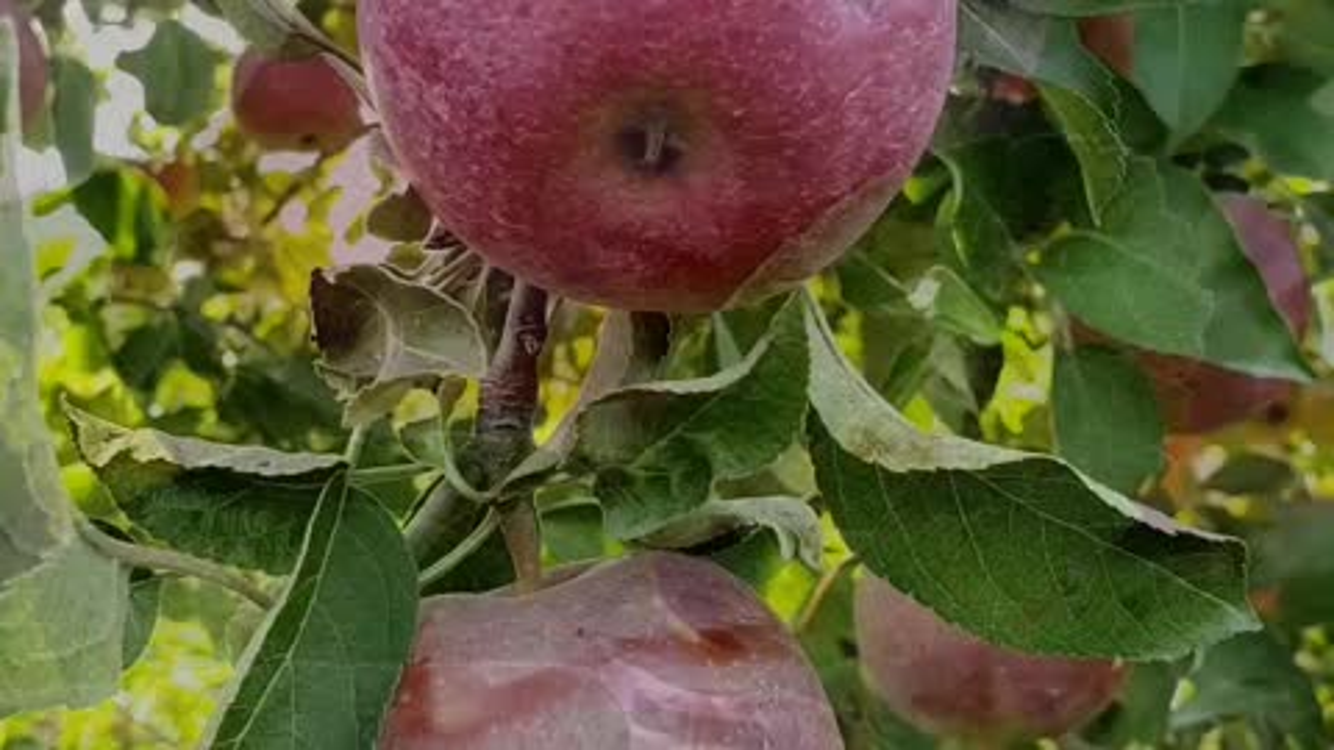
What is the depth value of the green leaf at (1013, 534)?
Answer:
About 61.1 centimeters
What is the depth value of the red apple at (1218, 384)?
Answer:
About 89.8 centimeters
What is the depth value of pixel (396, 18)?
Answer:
About 55.4 centimeters
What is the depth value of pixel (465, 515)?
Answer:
About 63.8 centimeters
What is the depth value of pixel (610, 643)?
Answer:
About 58.2 centimeters
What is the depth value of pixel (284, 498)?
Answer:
About 61.8 centimeters
